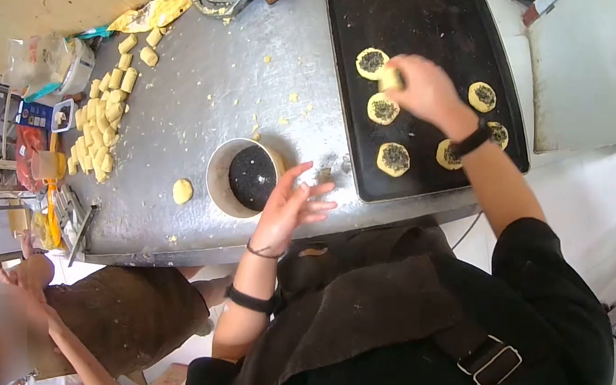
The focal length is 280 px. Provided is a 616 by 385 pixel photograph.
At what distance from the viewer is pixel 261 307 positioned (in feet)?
1.32

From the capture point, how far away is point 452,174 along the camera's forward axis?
529 mm

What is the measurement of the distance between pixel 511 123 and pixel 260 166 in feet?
1.89

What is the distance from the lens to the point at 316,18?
577 millimetres

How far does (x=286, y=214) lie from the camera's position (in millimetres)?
382

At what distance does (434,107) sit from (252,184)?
405 millimetres

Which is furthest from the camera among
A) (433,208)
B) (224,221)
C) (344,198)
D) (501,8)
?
(501,8)

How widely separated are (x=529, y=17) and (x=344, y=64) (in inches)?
59.13

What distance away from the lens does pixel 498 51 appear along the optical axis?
19.00 inches

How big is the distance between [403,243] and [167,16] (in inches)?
33.16

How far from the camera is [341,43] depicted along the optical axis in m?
0.56

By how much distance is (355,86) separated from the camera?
1.833ft

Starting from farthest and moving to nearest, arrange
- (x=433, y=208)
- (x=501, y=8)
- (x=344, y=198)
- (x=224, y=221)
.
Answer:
(x=501, y=8) > (x=224, y=221) > (x=344, y=198) > (x=433, y=208)

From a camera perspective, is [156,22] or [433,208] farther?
[156,22]

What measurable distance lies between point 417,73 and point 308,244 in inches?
13.99

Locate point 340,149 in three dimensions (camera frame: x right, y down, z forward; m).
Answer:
(0.068, -0.089, 0.583)

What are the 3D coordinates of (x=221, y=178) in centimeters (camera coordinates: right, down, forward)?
(-18.7, -2.7, 58.4)

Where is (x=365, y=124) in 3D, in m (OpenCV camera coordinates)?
(0.118, -0.141, 0.564)

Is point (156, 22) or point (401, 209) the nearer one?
point (401, 209)

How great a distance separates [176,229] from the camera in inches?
26.94

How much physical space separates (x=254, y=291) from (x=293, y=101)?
0.40 metres

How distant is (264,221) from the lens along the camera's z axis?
391mm
